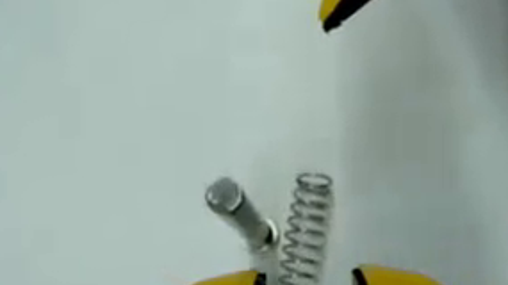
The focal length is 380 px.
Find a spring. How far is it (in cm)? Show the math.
Position in the image: (311, 214)
Edges: (285, 230), (327, 237)
Span in pixels = √((327 − 285)² + (237 − 230)²) = 43 px
Actual span ≈ 1.8 cm
Depth = focal length × actual span ÷ span in pixels = 380 × 1.8 ÷ 43 = 15.9 cm
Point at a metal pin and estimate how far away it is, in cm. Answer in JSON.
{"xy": [227, 200], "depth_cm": 10.5}
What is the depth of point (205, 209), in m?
0.163
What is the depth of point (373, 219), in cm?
15.4
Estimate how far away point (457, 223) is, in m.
0.148
